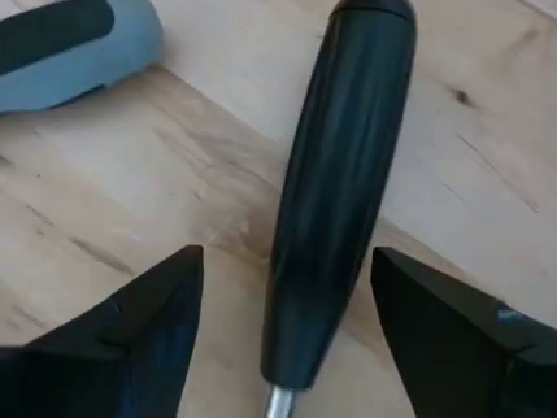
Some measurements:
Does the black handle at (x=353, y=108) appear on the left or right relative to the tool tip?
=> right
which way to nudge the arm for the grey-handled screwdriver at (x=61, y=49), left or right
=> left
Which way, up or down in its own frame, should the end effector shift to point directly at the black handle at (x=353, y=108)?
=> up
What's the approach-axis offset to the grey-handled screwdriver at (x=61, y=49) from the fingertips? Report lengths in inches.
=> 1.1 inches
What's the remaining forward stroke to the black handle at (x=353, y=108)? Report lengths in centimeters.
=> 1.7 centimeters
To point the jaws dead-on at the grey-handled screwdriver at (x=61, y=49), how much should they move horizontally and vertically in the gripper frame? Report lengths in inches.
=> 2.5 inches left and 2.0 inches up
